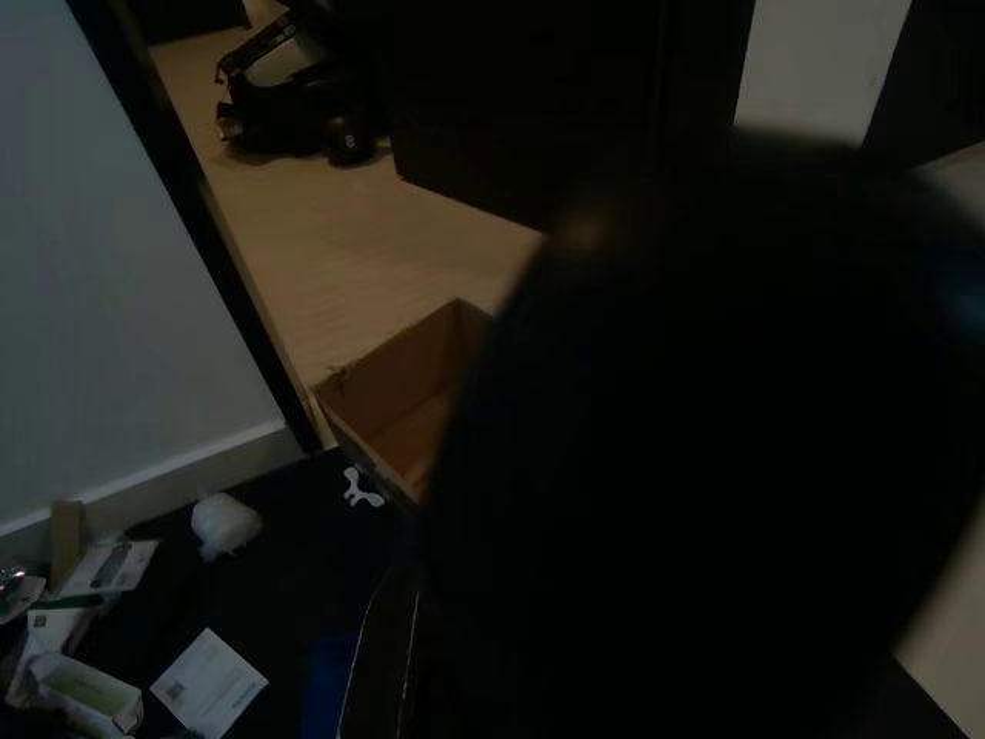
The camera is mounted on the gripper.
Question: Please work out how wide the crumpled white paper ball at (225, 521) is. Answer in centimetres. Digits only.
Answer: 8.7

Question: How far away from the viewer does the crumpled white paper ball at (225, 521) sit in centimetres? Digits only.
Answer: 86.9

